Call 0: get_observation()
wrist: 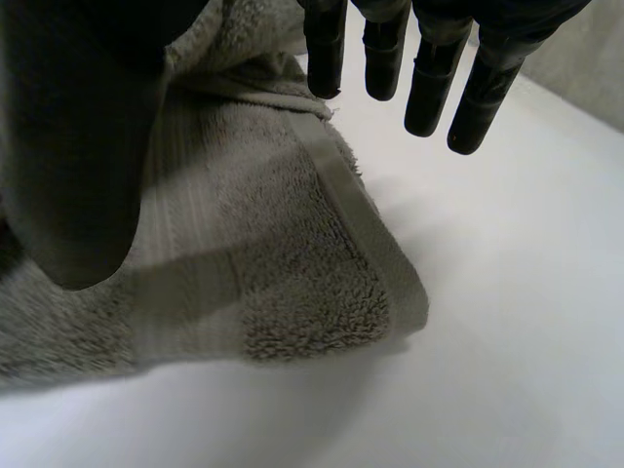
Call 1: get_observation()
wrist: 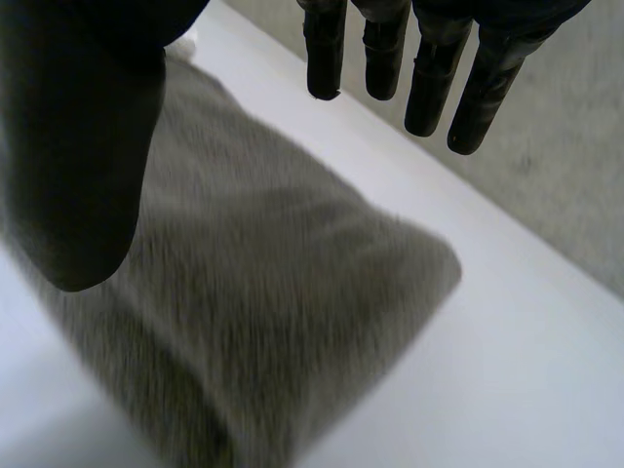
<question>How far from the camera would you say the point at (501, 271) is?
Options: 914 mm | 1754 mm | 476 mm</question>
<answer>476 mm</answer>
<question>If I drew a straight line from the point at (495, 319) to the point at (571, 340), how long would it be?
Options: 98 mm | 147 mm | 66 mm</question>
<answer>98 mm</answer>
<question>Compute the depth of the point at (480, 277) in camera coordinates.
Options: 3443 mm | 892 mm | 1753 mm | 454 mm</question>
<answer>454 mm</answer>
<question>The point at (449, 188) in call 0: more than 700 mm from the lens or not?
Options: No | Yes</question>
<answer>No</answer>
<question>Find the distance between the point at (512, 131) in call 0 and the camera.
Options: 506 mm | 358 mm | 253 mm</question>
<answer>506 mm</answer>
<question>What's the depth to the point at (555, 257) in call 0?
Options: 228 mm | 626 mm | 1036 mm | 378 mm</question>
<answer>378 mm</answer>
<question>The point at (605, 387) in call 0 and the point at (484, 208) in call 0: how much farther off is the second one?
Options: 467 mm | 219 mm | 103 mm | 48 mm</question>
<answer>103 mm</answer>
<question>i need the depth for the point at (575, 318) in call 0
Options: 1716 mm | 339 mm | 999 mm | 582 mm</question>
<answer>339 mm</answer>
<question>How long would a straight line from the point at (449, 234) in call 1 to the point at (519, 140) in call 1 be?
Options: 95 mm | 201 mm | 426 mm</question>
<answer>201 mm</answer>
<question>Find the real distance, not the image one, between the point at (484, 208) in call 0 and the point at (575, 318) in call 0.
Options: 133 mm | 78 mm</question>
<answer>133 mm</answer>
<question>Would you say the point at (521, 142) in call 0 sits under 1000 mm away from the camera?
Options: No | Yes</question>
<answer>Yes</answer>
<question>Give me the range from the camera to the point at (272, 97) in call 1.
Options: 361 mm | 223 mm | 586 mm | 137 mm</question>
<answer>586 mm</answer>
